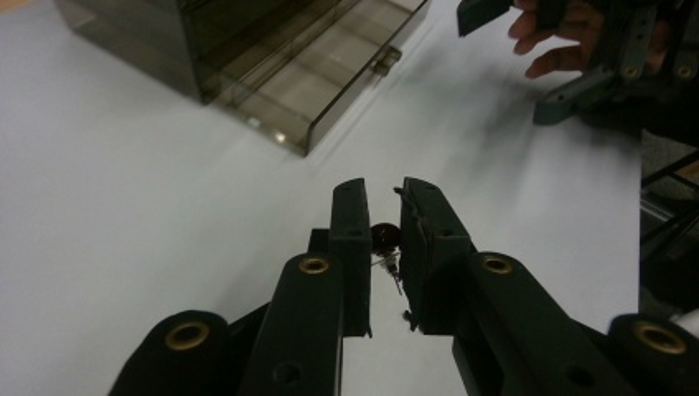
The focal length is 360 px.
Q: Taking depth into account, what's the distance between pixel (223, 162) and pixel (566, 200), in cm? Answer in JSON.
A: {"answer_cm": 24.6}
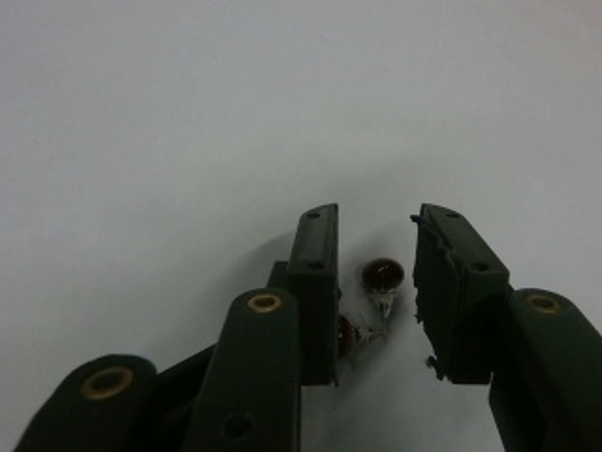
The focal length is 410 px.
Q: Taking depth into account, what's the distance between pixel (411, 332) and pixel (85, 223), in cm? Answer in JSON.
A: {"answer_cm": 10.1}
